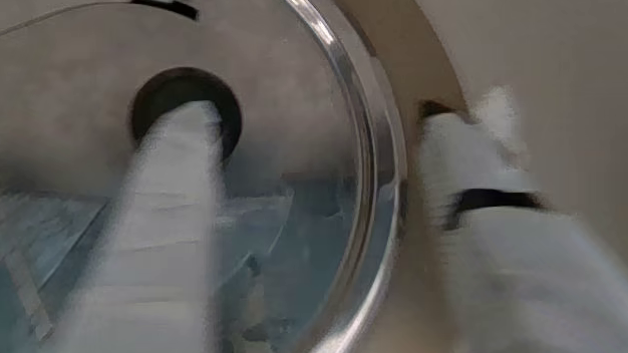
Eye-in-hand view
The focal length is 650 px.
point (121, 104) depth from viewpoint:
10.5 inches
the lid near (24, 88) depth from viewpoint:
10.2 inches
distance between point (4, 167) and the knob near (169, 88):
2.9 inches
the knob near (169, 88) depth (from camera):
10.0 inches
